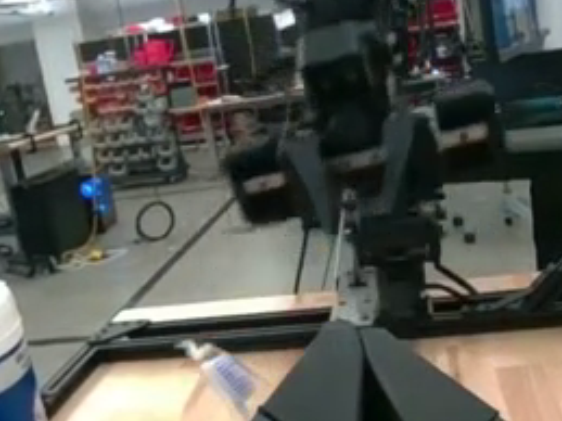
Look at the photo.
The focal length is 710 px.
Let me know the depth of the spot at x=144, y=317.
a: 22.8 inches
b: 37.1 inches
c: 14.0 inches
b: 37.1 inches

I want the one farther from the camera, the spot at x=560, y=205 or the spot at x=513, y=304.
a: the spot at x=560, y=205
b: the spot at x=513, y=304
a: the spot at x=560, y=205

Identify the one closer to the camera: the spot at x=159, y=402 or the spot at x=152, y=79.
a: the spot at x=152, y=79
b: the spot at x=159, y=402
b: the spot at x=159, y=402

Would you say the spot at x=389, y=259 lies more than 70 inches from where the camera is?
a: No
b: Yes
a: No

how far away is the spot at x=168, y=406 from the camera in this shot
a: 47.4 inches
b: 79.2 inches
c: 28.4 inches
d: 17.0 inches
c: 28.4 inches

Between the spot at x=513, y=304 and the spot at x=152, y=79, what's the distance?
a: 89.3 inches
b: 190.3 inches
b: 190.3 inches

